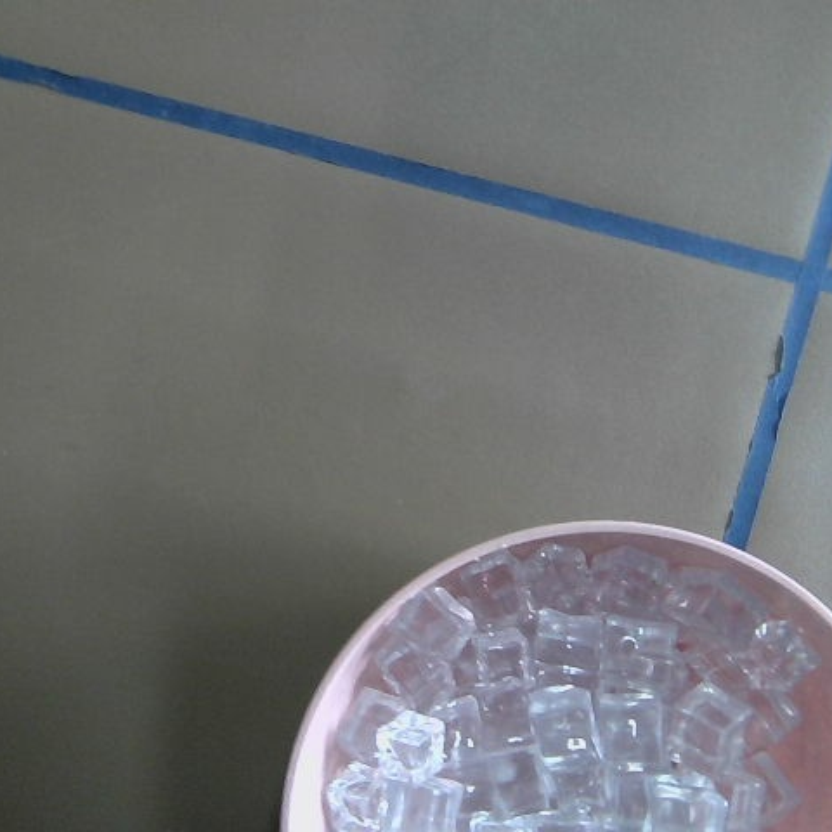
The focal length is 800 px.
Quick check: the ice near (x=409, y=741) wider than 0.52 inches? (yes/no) Yes.
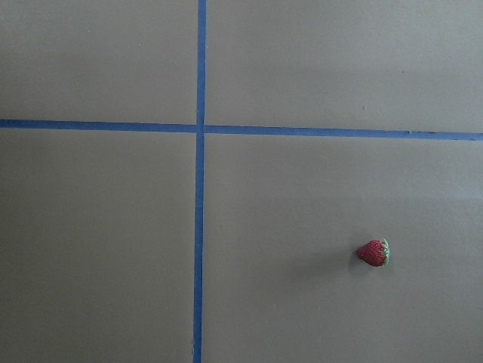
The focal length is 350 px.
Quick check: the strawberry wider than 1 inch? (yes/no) Yes.
